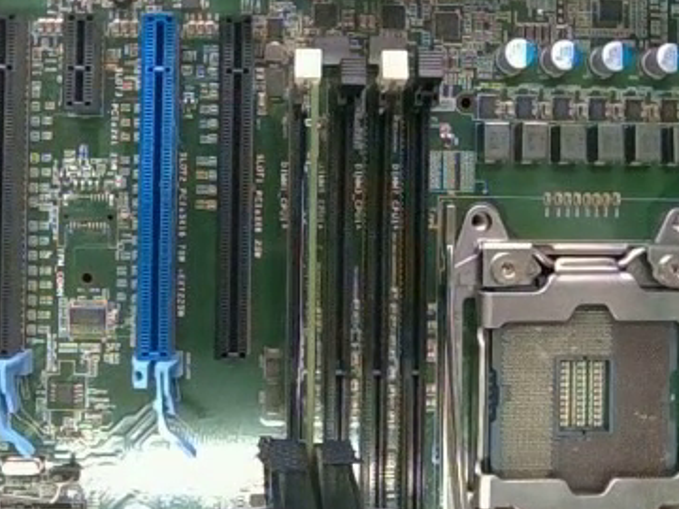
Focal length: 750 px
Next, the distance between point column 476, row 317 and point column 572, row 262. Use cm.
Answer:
Around 3 cm, point to point.
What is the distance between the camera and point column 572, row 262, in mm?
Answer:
209 mm from the camera.
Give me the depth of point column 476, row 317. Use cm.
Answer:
It's roughly 21 cm from the lens.
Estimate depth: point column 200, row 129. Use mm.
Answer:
200 mm, roughly.
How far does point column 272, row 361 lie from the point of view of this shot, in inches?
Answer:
About 8 in from the camera.
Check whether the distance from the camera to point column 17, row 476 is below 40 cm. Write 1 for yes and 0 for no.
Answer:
1
